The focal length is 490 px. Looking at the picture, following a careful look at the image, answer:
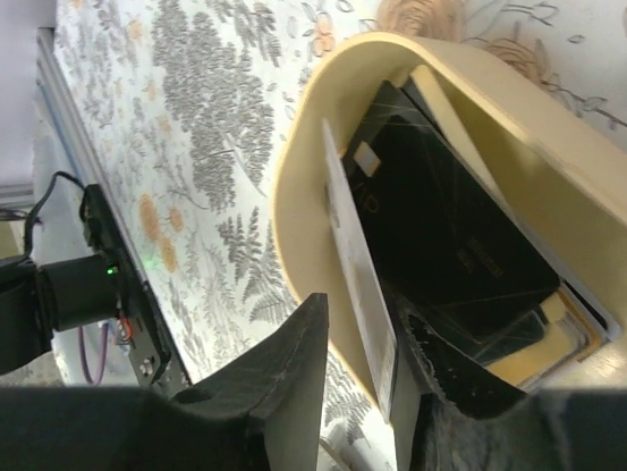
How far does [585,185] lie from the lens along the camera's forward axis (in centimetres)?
9.3

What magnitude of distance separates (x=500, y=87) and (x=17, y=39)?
611mm

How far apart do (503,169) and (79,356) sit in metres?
0.736

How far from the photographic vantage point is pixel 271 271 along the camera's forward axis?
279 millimetres

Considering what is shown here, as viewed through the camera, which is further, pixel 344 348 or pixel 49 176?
pixel 49 176

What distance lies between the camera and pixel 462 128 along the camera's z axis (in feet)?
0.461

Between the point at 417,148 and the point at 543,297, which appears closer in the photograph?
the point at 543,297

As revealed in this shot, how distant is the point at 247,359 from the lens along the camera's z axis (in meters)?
0.093

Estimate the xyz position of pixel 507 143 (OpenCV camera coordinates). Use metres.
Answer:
(0.059, -0.028, 0.144)

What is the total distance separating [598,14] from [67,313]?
0.444 metres

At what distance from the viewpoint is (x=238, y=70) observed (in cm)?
26.7

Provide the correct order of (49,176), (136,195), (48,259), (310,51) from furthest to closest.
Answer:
(48,259) > (49,176) > (136,195) > (310,51)

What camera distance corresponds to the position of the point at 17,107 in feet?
2.095

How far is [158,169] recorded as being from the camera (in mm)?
380

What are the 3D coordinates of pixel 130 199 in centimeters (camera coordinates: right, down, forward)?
(-15.6, -3.1, 44.0)

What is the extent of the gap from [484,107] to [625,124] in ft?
0.154

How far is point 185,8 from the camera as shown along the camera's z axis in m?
0.301
